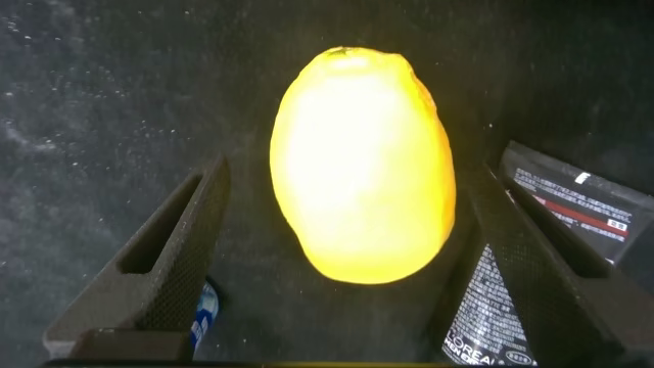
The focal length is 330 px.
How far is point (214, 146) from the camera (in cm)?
14.5
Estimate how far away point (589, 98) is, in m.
0.127
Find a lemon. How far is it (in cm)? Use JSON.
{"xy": [362, 170], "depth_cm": 9.0}
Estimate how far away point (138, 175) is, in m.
0.154
